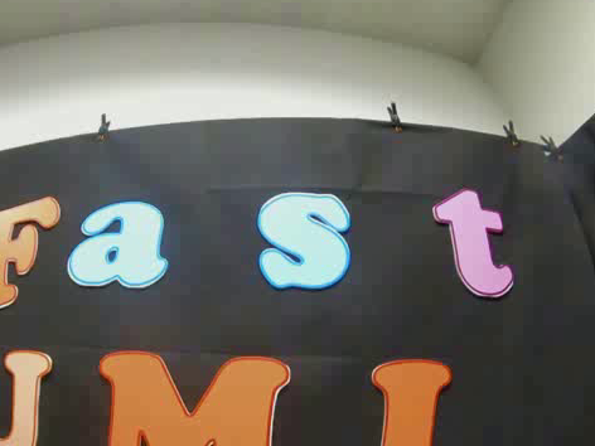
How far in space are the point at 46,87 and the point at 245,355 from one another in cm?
144.4

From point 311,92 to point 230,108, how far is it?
29.6cm

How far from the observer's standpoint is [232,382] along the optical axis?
68.3 cm

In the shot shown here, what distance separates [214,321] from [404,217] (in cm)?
47.8

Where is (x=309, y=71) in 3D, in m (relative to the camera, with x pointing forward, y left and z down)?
(1.466, -0.085, -0.655)

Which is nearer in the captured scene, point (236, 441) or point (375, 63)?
point (236, 441)

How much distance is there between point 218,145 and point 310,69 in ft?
2.29

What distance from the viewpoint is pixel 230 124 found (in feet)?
3.45

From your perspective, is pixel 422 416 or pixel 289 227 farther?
pixel 289 227

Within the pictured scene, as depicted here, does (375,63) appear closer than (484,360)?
No

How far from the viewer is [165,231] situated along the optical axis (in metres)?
0.86

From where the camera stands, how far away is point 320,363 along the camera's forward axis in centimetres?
71.4

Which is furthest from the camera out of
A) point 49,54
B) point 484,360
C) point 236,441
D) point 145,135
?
point 49,54

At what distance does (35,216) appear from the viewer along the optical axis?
0.90 m

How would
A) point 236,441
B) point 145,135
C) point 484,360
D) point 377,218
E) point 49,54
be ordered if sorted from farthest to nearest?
point 49,54
point 145,135
point 377,218
point 484,360
point 236,441

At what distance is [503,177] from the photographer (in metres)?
0.99

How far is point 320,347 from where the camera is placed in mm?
731

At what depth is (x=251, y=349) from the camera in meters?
0.72

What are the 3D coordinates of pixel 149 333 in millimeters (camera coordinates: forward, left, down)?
(736, 285, 242)

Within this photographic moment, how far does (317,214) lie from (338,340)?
30.6 centimetres

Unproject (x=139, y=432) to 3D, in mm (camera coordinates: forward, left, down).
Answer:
(621, 278, 436)

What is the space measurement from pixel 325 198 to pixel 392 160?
8.69 inches

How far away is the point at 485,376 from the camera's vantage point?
0.71 meters
